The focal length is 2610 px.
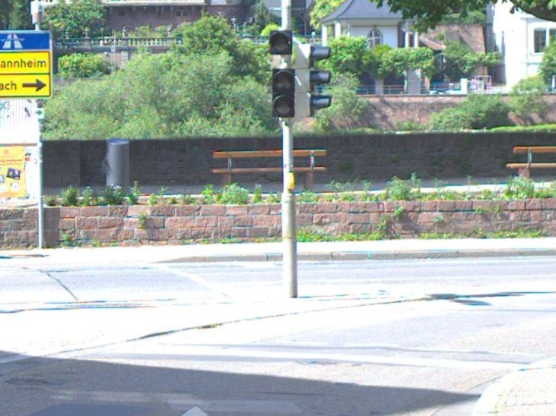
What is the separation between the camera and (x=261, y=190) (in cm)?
4422

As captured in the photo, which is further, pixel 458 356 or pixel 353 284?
pixel 353 284

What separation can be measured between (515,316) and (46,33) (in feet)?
54.9

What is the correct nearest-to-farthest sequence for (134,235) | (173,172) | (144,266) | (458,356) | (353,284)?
(458,356) → (353,284) → (144,266) → (134,235) → (173,172)

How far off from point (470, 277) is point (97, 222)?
10677mm

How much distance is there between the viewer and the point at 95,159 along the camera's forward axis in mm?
51222

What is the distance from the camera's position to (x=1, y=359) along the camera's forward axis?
22.3 m

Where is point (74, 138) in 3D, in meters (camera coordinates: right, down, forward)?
(-4.00, -1.35, 51.12)

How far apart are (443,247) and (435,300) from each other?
1120 cm

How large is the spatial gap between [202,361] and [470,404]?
401 cm

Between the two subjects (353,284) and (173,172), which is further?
(173,172)

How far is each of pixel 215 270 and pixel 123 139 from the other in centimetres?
1730

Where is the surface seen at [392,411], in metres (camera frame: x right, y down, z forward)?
(0.81, 1.43, 18.41)

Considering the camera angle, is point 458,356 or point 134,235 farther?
point 134,235

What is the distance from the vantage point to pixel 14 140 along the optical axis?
42877mm

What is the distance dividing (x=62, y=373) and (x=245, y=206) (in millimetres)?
22317

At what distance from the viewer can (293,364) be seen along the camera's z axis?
22.2 meters

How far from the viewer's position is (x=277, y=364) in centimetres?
2215

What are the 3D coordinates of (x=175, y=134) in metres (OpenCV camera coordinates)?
(-2.07, -1.47, 52.53)

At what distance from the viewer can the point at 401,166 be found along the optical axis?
176 ft

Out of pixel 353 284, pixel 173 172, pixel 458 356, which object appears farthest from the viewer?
pixel 173 172

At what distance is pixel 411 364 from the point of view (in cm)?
2245

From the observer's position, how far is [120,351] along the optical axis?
76.2 ft
